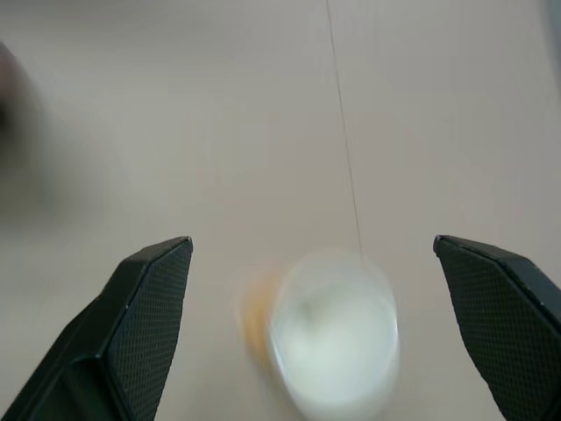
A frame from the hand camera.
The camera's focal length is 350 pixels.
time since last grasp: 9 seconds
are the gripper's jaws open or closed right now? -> they're open, with a wide gap between them.
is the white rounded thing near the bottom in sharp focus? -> no, it's quite blurry.
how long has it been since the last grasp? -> it's been 9 seconds since the last grasp.
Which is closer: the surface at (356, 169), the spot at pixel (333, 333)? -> the spot at pixel (333, 333)
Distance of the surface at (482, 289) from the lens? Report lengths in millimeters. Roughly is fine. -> 79 mm
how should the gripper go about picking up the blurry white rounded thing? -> slowly, with a gentle grip
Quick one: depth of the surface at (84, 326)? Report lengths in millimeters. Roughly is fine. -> 61 mm
